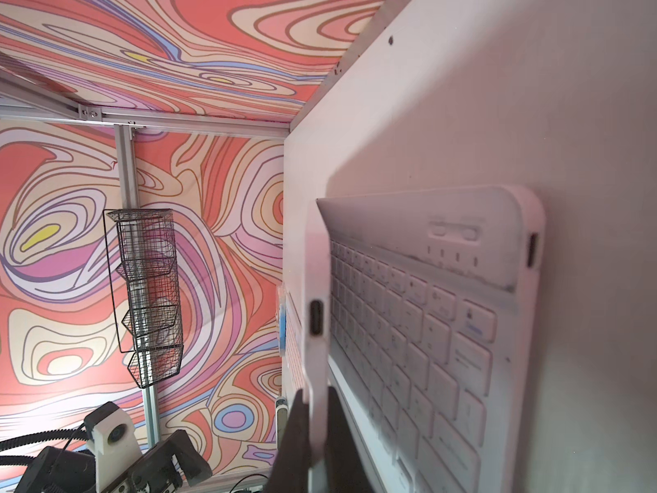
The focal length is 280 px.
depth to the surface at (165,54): 33.7 cm
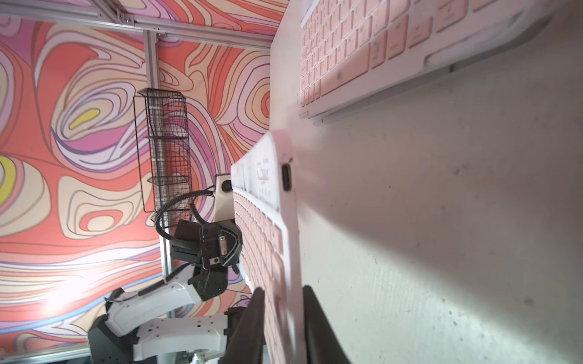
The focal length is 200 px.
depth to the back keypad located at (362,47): 16.4 cm
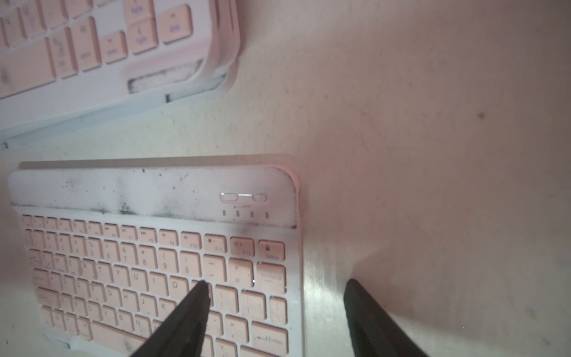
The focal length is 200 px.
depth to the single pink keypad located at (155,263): 13.4 cm
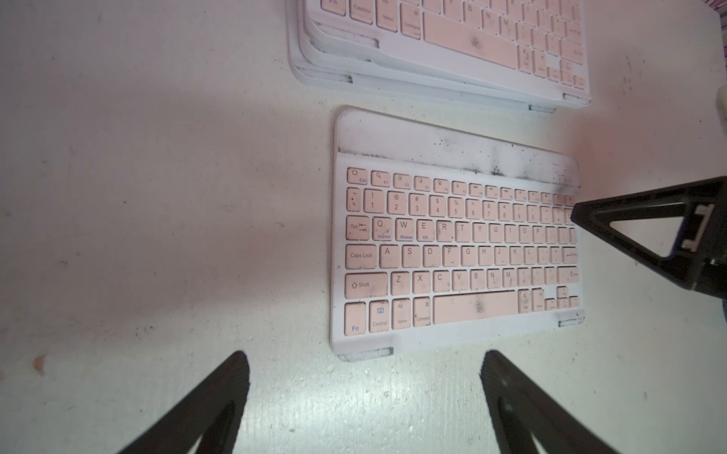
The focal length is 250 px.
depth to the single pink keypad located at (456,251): 19.6 cm
